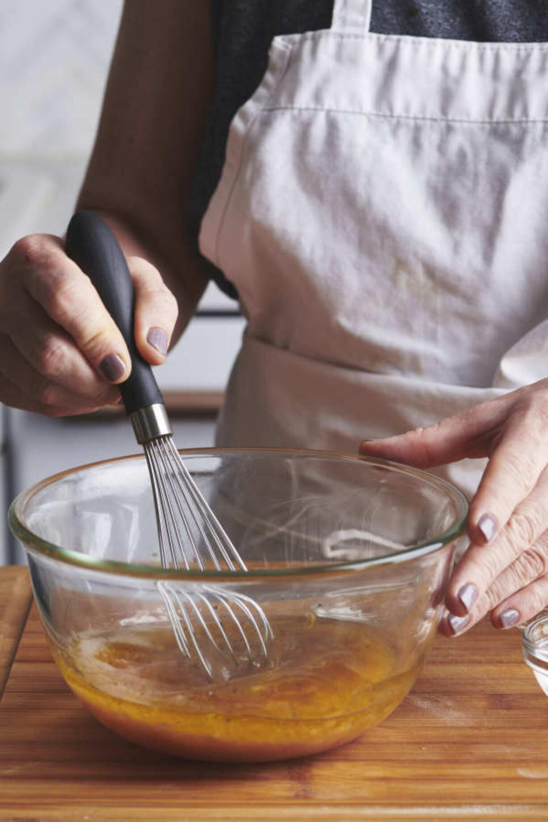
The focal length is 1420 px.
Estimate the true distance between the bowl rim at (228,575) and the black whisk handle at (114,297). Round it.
The distance is about 22 cm.
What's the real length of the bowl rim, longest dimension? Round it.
Around 21 cm, longest side.
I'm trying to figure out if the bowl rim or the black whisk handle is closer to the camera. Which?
Going with the bowl rim.
